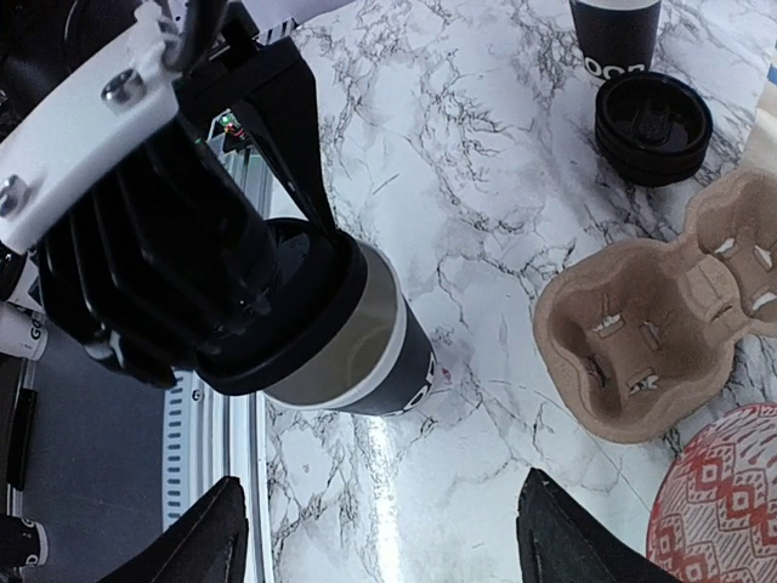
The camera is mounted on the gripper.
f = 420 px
Input: How much left-right adjustment before the fingers are lined up with the cup at column 406, row 366?
Output: Right 1.3 cm
Input: After going 5.6 cm forward, am I still short of the cup at column 406, row 366?
(a) Yes (b) No
Output: (a)
